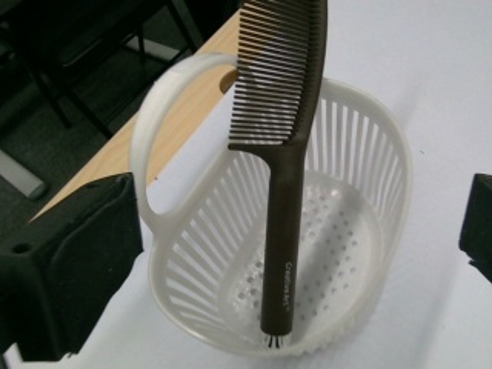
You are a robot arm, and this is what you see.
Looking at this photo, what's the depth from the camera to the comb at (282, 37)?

around 15.4 centimeters

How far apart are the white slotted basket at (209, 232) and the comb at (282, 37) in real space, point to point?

around 10.5 centimeters

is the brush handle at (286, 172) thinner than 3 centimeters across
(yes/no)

yes

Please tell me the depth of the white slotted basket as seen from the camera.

around 17.9 centimeters

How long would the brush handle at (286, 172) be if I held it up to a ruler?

around 8.6 centimeters

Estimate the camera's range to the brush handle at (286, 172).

around 16.0 centimeters

